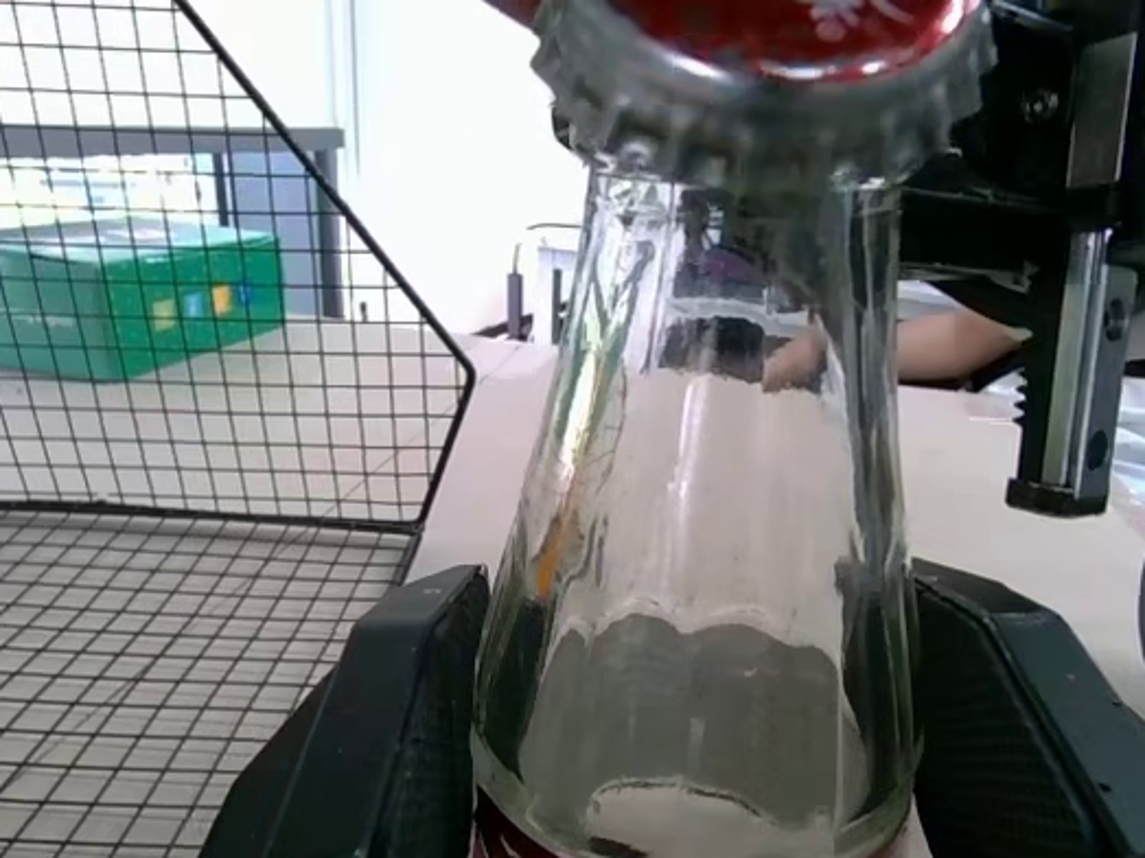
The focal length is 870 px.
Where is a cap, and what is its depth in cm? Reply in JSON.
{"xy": [719, 93], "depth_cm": 6.2}
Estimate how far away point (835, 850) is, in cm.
7.4
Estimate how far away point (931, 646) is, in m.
0.085
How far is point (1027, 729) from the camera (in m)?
0.067
